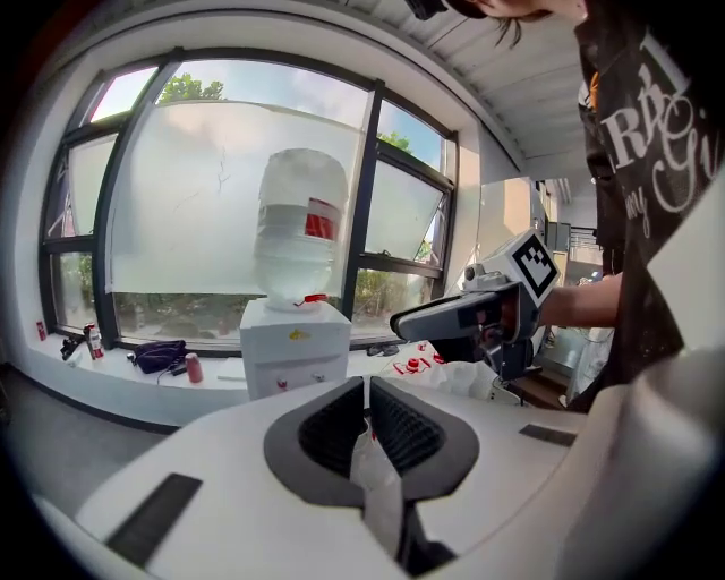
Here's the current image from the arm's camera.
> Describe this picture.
A fisheye view from a gripper shows its dark jaws in front, a white water dispenser by a large window, and a person in a dark printed shirt holding another gripper-like device on the right.
> How much distance lies between the dispenser at [296, 352] and pixel [289, 290], point to point?
17.0 centimetres
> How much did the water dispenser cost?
The photo doesn't show its price, so I can't tell.
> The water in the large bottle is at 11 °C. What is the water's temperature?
11 °C
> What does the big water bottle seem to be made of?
It seems to be made of clear plastic.
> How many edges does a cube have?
Twelve edges
> camera to pixel [225, 322] distance pls
87.6 centimetres
> How far does the dispenser at [296, 352] lie from the point of view of this shot?
42.6 centimetres
